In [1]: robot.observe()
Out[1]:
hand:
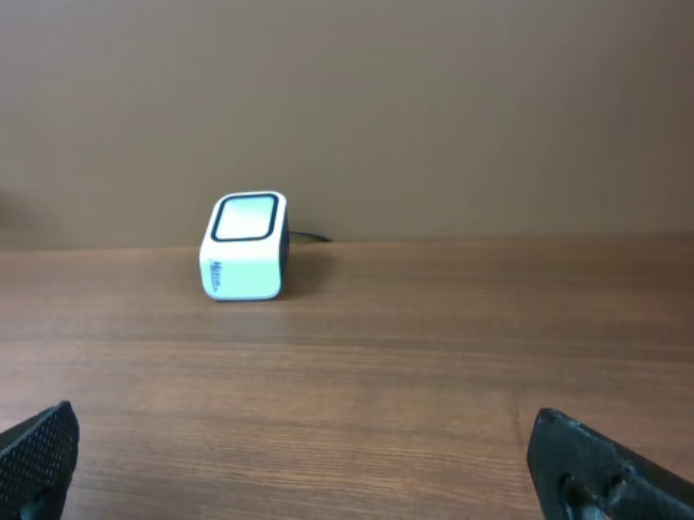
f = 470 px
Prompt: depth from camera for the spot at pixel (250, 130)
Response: 23.1 inches.

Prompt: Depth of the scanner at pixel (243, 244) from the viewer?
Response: 19.7 inches.

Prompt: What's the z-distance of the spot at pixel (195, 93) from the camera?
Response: 22.4 inches.

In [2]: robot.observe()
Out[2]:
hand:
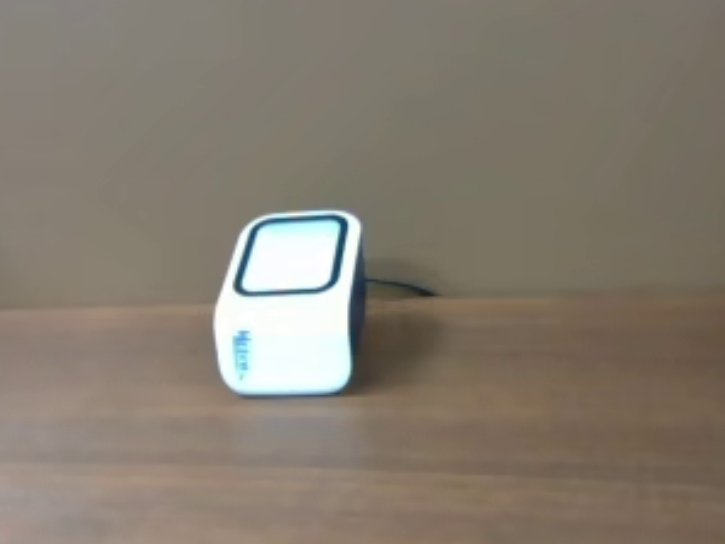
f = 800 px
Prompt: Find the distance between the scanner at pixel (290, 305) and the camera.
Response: 20.1 inches.

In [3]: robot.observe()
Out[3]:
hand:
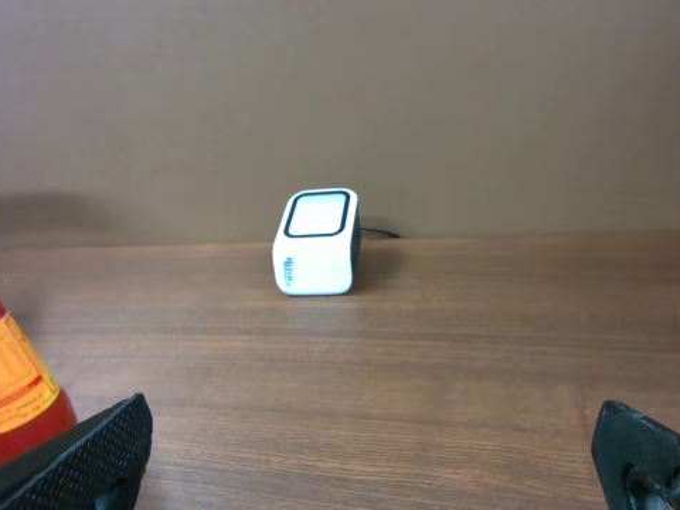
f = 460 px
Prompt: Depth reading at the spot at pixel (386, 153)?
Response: 23.3 inches.

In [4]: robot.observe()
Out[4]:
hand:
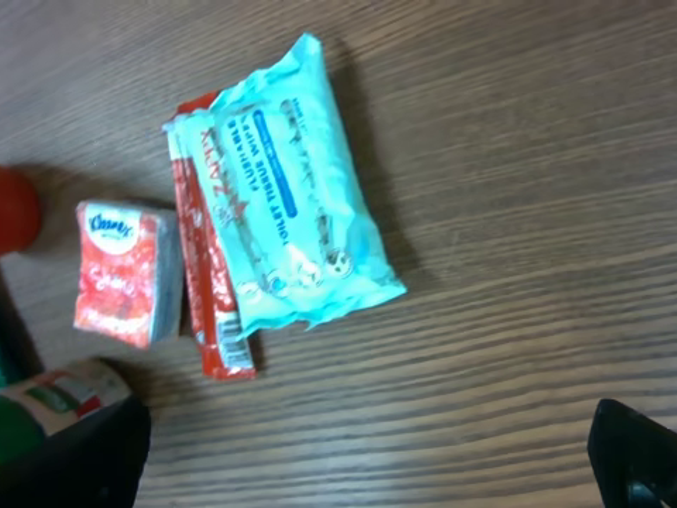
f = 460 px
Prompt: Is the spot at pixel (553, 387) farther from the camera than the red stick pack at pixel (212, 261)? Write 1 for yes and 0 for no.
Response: 0

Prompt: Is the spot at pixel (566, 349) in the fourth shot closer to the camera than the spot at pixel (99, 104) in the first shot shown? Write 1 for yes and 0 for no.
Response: 1

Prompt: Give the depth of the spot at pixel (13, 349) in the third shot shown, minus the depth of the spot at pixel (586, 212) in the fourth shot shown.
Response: 5.1 inches.

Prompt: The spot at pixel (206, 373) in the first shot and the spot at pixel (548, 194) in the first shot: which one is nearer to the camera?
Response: The spot at pixel (206, 373) in the first shot.

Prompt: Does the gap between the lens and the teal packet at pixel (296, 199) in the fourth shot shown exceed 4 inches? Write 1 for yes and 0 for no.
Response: 1

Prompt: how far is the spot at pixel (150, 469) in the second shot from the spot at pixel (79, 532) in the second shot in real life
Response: 2.3 inches.

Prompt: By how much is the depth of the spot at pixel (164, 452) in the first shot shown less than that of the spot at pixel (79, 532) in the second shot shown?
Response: 3.4 inches.

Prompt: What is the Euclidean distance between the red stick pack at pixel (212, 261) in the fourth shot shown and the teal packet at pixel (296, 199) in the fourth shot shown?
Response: 2.5 inches.

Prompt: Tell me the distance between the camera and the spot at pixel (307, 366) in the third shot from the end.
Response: 20.1 inches.

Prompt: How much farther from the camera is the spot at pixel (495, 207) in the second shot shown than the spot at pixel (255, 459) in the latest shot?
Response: 13.5 inches.

